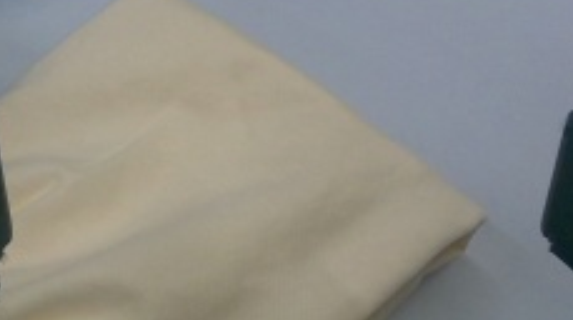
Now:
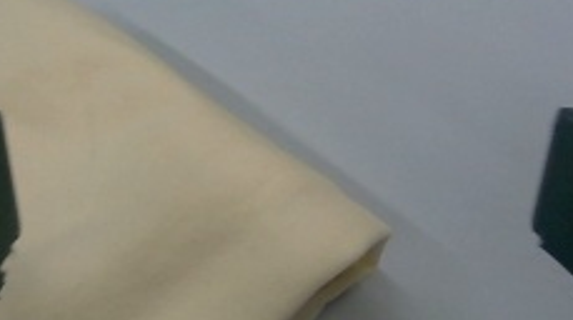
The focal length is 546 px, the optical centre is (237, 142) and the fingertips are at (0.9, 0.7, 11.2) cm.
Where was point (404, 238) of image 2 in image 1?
[487, 231]
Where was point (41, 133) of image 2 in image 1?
[202, 115]
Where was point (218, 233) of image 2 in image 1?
[361, 201]
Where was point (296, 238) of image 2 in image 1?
[424, 209]
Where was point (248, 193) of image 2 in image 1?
[379, 174]
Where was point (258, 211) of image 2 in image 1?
[392, 186]
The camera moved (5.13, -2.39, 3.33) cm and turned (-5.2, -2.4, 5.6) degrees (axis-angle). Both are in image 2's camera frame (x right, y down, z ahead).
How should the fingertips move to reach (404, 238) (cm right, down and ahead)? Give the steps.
Match in image 1: (487, 231)
Lens distortion: small
Without the rotation = (487, 231) rotated by (5.2, 2.4, -5.6) degrees = (518, 156)
Parallax in x = 518 − 404 = 114 px
Pixels from centre = 518 − 237 = 281 px
Depth = (focal length × move right − pixels from centre × move ahead) ÷ parallax = (546 × 5.13 − 281 × 3.33) ÷ 114 = (2800.98 − 935.73) ÷ 114 = 1865.25 ÷ 114 = 16.4 cm
Right of the camera = (x − centre x) × depth ÷ focal length = (404 − 237) × 16.4 ÷ 546 = 5.0 cm
Down from the camera = (y − centre y) × depth ÷ focal length = (238 − 142) × 16.4 ÷ 546 = 2.9 cm
From the fingertips = (right, down, depth) − fingertips = (5.0, 2.9, 16.4) − (0.9, 0.7, 11.2) = (4.1, 2.2, 5.2) cm
Would closing now pinch that exact spot? no
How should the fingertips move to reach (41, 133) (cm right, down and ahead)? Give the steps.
Match in image 1: (202, 115)
Lens distortion: small
Without the rotation = (202, 115) rotated by (5.2, 2.4, -5.6) degrees = (220, 68)
Parallax in x = 220 − 41 = 179 px
Pixels from centre = 220 − 237 = -17 px
Depth = (focal length × move right − pixels from centre × move ahead) ÷ parallax = (546 × 5.13 − (-17) × 3.33) ÷ 179 = (2800.98 − (-56.61)) ÷ 179 = 2857.59 ÷ 179 = 16.0 cm
Right of the camera = (x − centre x) × depth ÷ focal length = (41 − 237) × 16.0 ÷ 546 = -5.7 cm
Down from the camera = (y − centre y) × depth ÷ focal length = (133 − 142) × 16.0 ÷ 546 = -0.3 cm
From the fingertips = (right, down, depth) − fingertips = (-5.7, -0.3, 16.0) − (0.9, 0.7, 11.2) = (-6.6, -1.0, 4.8) cm
Would closing now pinch that exact spot? no
